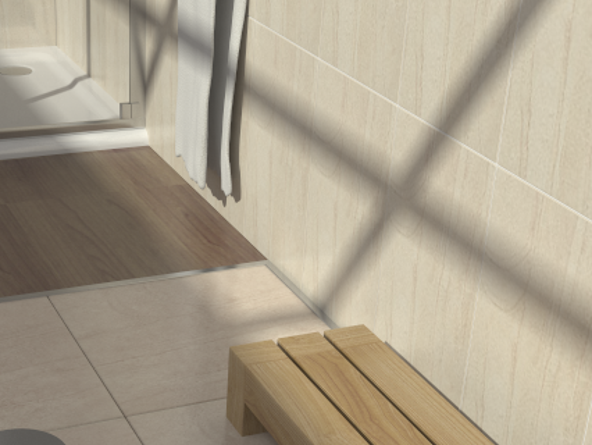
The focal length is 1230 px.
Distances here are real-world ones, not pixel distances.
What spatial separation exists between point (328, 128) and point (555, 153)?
70 centimetres

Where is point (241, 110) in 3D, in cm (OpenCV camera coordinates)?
(-12, -25, 278)

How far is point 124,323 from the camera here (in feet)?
7.94

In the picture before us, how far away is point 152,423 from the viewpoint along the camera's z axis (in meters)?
2.09

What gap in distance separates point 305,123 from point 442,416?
80 cm

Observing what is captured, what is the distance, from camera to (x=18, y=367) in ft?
7.33

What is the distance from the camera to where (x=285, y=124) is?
258 cm

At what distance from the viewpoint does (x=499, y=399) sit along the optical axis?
1.97 m

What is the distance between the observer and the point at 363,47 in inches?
88.5

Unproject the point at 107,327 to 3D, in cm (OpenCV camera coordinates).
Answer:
(-37, 21, 240)

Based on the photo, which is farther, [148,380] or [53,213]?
[53,213]

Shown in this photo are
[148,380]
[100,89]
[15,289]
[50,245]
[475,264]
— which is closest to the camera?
[475,264]

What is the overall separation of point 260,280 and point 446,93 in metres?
0.77

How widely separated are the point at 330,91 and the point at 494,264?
592 millimetres

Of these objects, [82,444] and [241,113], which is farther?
[241,113]

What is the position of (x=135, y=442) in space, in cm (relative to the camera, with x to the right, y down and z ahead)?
(-27, 37, 203)

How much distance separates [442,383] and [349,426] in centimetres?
31

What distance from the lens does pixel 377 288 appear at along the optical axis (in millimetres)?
2303

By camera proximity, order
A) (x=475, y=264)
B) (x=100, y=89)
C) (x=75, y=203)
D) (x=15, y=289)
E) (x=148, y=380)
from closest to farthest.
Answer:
(x=475, y=264) → (x=148, y=380) → (x=15, y=289) → (x=75, y=203) → (x=100, y=89)

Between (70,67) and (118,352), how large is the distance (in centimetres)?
116

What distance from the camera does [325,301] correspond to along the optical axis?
98.5 inches

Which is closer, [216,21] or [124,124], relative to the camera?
[216,21]

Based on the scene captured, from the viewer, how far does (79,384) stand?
2193mm
